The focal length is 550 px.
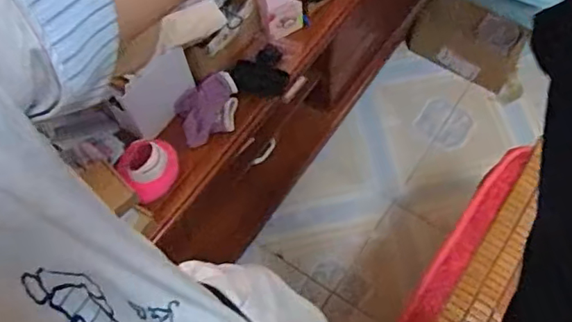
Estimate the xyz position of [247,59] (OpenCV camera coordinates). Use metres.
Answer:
(-0.070, -0.186, 1.011)

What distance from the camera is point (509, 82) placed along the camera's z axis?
1.571 m

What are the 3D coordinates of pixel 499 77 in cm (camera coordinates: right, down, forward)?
(61.6, -24.1, 157.9)

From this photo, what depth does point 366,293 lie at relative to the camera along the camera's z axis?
1.330 m

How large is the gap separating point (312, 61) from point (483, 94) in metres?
0.792

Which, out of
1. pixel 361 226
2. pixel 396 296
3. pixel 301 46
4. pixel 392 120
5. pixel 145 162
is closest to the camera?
pixel 145 162

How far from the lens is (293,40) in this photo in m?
1.035

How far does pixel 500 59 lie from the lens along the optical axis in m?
1.554

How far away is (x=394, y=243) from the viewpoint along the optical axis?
137.6cm

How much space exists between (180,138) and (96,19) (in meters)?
0.744

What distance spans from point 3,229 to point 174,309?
15.2cm

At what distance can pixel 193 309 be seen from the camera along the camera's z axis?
377 mm

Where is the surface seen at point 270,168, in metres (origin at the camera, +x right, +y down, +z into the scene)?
(-0.039, 0.018, 1.381)

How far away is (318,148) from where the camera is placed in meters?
1.419

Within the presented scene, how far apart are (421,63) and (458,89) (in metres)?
0.131

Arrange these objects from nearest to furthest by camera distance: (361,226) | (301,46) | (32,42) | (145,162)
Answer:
(32,42) → (145,162) → (301,46) → (361,226)

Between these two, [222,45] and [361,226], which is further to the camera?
[361,226]

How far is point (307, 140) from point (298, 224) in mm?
236

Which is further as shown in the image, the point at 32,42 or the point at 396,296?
the point at 396,296

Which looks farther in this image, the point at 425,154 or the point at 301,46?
the point at 425,154

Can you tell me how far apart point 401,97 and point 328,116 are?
297mm

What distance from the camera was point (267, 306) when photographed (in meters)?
0.533

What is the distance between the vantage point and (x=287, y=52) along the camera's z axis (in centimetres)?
101.6
